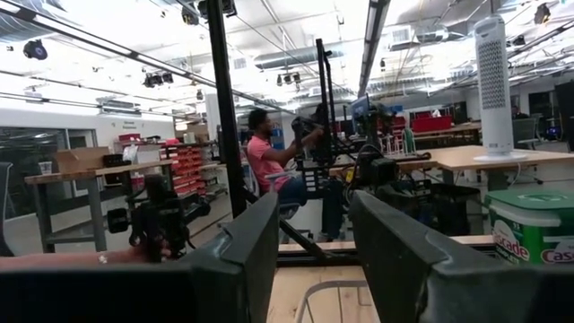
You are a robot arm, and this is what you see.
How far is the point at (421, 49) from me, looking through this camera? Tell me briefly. Looking through the camera, the point at (421, 49) is about 523.3 cm away.
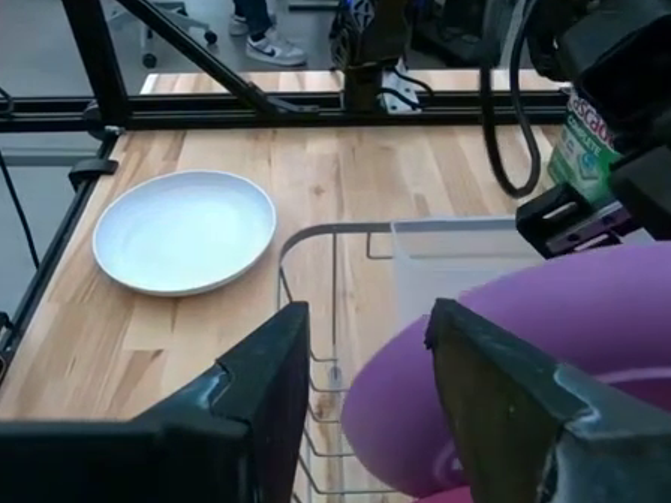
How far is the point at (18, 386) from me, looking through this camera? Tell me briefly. Looking through the camera, the point at (18, 386) is about 41.0 cm away.
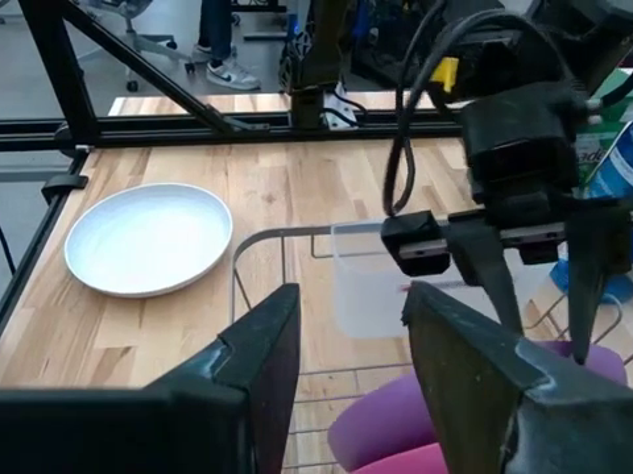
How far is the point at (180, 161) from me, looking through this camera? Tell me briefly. Looking through the camera, the point at (180, 161) is about 67.2 cm away.
